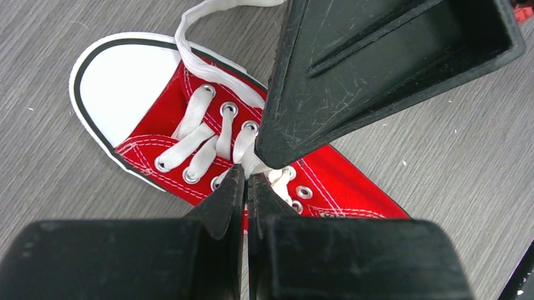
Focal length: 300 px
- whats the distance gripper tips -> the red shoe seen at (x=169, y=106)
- Approximately 2.2 in.
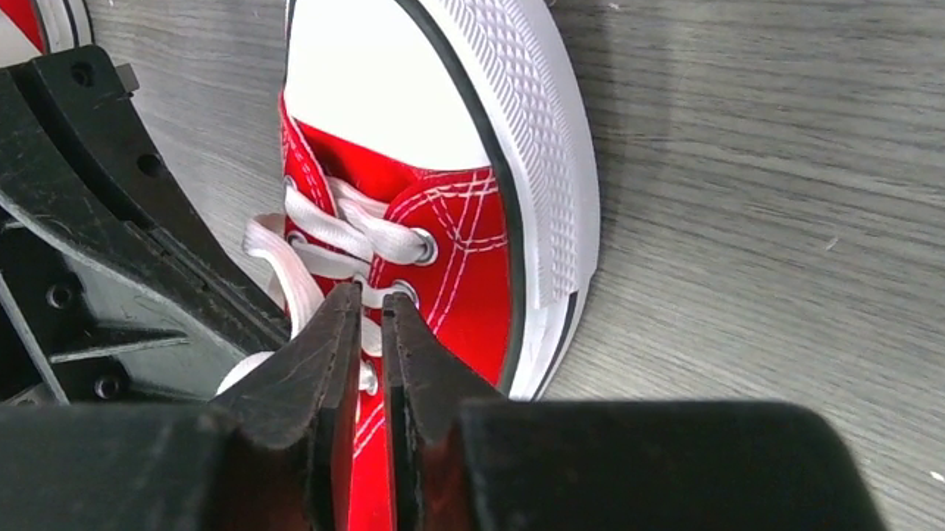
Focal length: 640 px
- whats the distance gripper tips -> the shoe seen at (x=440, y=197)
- Approximately 1.2 in.
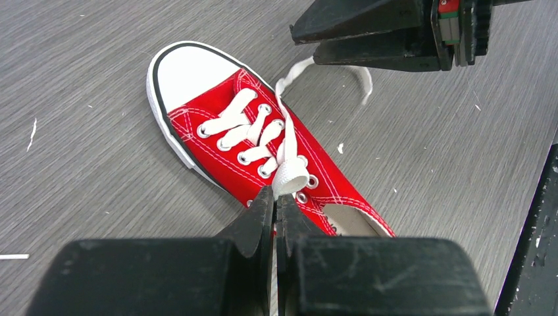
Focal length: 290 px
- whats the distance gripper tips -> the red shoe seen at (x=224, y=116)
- Approximately 2.9 in.
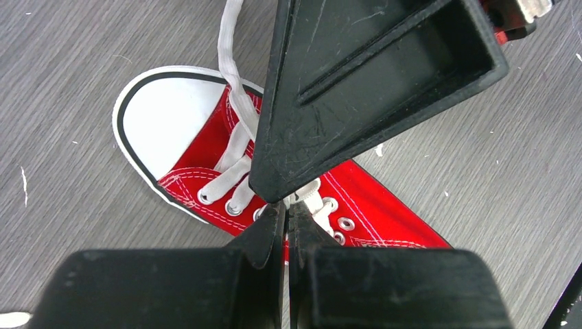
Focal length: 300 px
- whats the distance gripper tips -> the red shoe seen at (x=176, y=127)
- Approximately 2.8 in.
